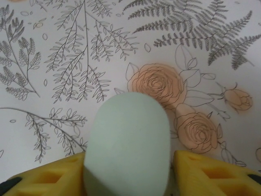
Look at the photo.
What offset, measured in the gripper's frame, separates the fingertips from the pale green case near x=128, y=130 in inches? Number only. Positive means right and up and forward.
Answer: -0.1, 0.9, -0.2
